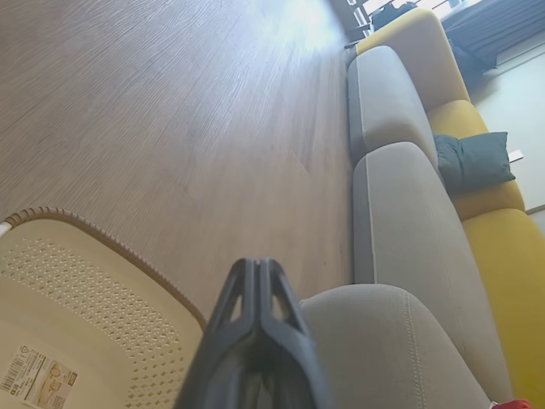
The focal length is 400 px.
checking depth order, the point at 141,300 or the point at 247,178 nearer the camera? point at 141,300
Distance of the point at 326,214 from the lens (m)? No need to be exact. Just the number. 1.44
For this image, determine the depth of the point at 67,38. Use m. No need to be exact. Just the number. 0.72
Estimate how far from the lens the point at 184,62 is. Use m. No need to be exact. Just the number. 1.02
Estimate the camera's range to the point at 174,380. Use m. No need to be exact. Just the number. 0.49
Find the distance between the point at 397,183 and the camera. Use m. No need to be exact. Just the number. 1.55
